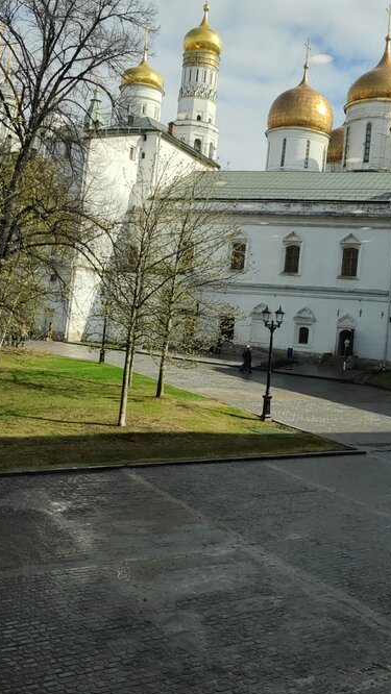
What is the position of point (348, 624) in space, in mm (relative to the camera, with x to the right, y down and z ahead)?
(1830, 3287, 8560)

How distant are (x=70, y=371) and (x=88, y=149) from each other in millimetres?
11129

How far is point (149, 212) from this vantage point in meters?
22.1

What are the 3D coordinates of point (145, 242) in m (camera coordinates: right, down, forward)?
(-1.56, -3.28, 21.62)

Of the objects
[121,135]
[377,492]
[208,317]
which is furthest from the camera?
[121,135]

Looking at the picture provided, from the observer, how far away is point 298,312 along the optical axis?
41.3 meters

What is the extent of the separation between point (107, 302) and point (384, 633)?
14.0 m

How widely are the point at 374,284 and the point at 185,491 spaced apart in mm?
27936

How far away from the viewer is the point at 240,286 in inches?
1686

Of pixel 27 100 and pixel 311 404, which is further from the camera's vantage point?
pixel 311 404

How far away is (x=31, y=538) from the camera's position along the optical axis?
10.8 m

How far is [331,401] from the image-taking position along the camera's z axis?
91.5 ft

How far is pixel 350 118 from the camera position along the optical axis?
5138 centimetres

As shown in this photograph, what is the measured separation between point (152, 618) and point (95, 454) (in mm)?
7966

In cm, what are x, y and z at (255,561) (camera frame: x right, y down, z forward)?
(88, 308, 1041)

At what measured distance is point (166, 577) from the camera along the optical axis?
9629mm

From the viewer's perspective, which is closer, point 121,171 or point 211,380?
point 211,380

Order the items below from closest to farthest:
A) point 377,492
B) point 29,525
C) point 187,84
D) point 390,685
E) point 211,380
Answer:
1. point 390,685
2. point 29,525
3. point 377,492
4. point 211,380
5. point 187,84

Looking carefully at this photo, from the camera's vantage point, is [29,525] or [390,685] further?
[29,525]

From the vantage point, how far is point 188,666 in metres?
7.45

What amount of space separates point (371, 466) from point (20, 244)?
10.7 metres

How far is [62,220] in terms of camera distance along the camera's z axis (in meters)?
18.1

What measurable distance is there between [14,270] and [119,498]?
7.62m
